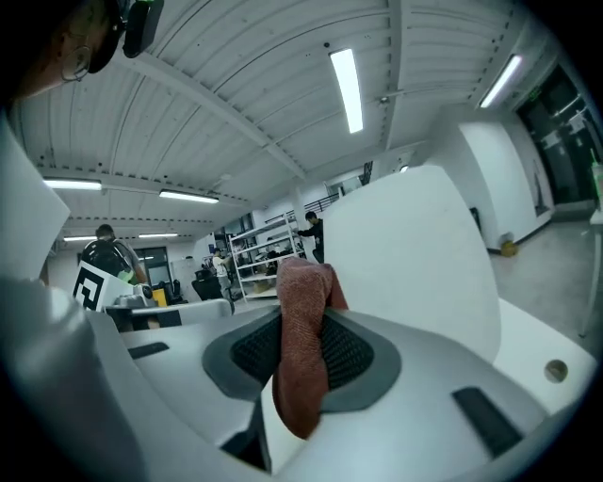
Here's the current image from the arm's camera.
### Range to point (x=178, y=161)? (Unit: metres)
1.688

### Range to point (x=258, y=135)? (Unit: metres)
1.682

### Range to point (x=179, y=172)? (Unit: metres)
1.925

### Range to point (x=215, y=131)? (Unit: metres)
1.493

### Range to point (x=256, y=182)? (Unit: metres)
3.200

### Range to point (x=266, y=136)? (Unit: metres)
1.876

